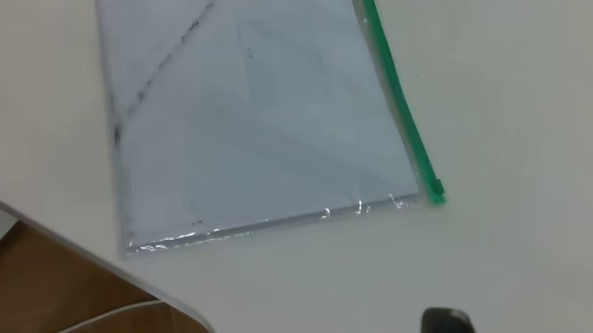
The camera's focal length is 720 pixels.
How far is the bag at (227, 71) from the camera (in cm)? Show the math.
Actual size ≈ 23.8 cm
Endpoints: (106, 91), (388, 46)
Size in pixels = √((388 − 106)² + (91 − 46)²) = 286 px
Depth = focal length × actual size / size in pixels = 720 × 23.8 / 286 = 59.9 cm
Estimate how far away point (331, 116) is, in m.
0.578
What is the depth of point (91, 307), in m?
1.354
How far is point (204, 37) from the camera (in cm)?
61.4
